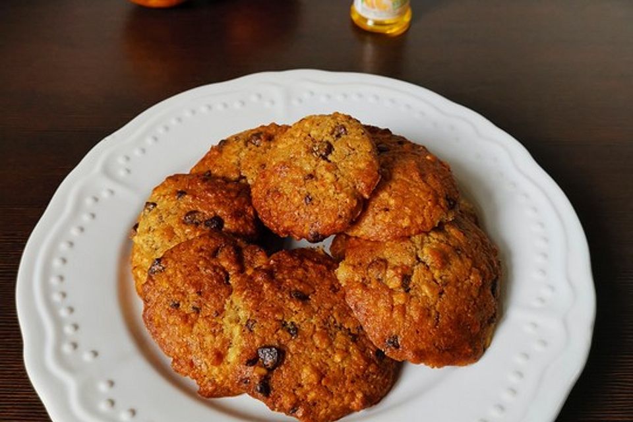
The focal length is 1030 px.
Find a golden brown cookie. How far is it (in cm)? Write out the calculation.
Location: (425, 293)
Endpoints: (337, 273), (496, 308)
Apparent size = sqrt((496 - 337)^2 + (308 - 273)^2) = 163 px
Actual size ≈ 7.0 cm
Distance = focal length * actual size / apparent size = 1030 * 7.0 / 163 = 44.2 cm
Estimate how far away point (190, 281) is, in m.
0.45
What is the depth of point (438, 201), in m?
0.46
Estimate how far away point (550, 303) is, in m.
0.47
